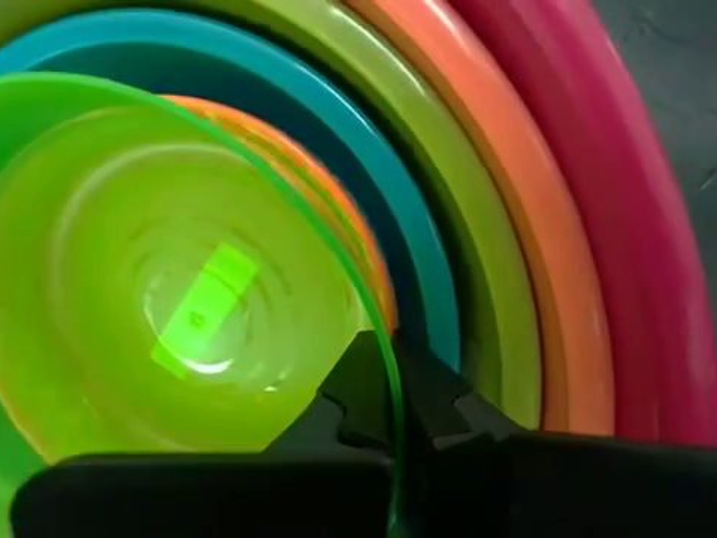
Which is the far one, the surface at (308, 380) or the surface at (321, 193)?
the surface at (308, 380)
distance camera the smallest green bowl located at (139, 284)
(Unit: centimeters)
12.6 cm
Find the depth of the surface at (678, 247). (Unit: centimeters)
9.1 cm
